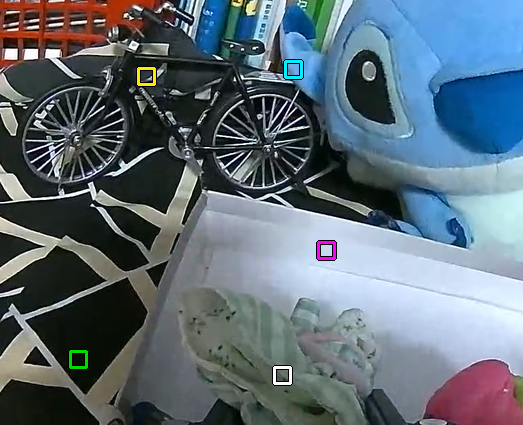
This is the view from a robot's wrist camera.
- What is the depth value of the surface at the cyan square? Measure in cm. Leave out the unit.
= 28.5
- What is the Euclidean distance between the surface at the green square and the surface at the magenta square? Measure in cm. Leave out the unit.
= 12.4
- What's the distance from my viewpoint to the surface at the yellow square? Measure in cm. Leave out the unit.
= 27.8
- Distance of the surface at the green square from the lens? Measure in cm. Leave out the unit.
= 18.7
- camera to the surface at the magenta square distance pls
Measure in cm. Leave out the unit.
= 24.1
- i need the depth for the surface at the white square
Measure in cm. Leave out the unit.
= 12.3
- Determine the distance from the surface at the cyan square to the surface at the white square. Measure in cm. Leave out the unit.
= 20.4
